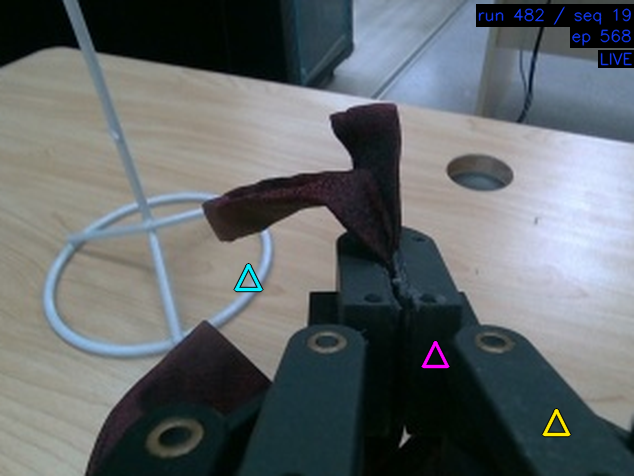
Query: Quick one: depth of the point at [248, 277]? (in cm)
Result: The depth of the point at [248, 277] is 28.3 cm.
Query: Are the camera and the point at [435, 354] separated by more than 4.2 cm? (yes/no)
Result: yes
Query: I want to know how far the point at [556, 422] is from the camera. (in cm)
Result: In camera coordinates, the point at [556, 422] has a depth of 5.5 cm.
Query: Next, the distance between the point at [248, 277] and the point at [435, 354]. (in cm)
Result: The distance separating the point at [248, 277] and the point at [435, 354] is roughly 21.2 cm.
